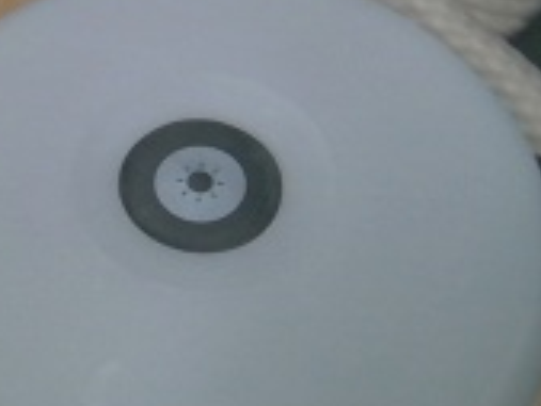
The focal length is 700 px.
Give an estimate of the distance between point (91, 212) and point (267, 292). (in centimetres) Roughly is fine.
My estimate is 2 centimetres.
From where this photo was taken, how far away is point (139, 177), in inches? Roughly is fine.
3 inches, roughly.
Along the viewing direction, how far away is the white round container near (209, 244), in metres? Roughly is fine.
Depth: 0.07 metres.
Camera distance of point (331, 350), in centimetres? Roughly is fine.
The depth is 7 centimetres.
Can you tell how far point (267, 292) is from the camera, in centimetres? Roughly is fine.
I'd estimate 7 centimetres.
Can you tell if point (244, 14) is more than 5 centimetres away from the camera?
yes
